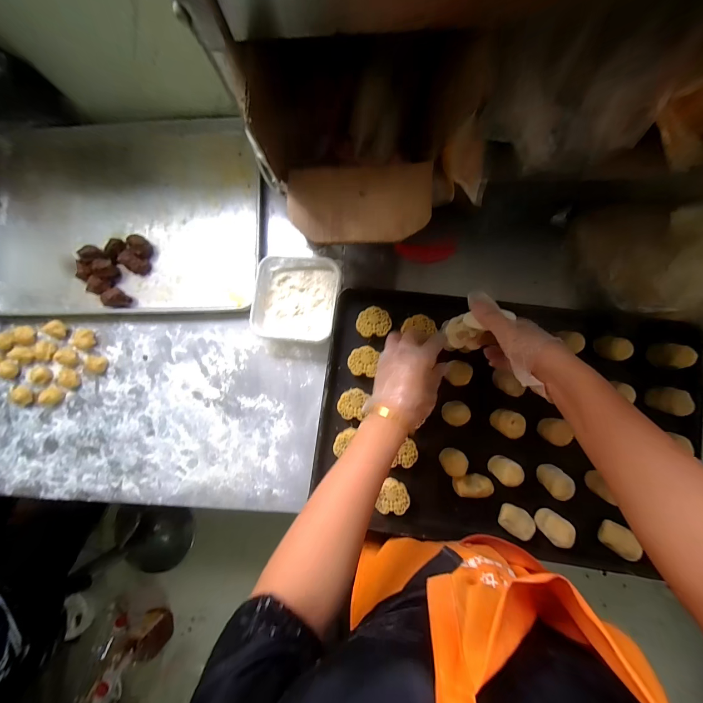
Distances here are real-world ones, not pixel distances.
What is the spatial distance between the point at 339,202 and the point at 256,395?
1.434ft

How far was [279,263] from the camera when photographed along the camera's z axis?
1.974 feet

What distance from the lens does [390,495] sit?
0.528 m

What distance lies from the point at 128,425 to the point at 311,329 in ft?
1.409

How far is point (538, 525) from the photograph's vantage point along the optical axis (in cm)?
50.8

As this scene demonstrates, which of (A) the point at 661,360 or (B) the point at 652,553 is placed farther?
(A) the point at 661,360

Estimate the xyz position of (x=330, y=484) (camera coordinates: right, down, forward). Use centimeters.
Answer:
(-2.4, 15.2, 36.3)

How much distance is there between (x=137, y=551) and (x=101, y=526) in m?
0.182

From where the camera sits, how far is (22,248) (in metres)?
0.679

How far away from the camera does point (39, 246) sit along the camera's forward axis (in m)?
0.677

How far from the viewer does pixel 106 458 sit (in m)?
0.641

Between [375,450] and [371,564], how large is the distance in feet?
0.837

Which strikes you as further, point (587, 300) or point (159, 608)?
point (159, 608)

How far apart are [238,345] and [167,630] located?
1477mm

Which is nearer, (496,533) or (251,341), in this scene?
(496,533)

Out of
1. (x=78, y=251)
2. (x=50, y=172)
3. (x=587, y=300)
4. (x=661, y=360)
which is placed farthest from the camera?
(x=50, y=172)

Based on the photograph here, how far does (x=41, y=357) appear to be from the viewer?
2.127 feet

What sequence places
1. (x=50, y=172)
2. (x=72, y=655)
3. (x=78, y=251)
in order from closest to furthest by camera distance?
(x=78, y=251), (x=50, y=172), (x=72, y=655)

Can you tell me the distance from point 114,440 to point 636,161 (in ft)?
3.120

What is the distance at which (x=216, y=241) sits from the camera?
2.189 feet

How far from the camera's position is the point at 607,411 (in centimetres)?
32.7

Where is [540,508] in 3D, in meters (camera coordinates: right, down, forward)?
(0.310, 0.257, 0.521)

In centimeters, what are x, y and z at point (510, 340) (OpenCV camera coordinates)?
(19.5, -1.4, 39.1)
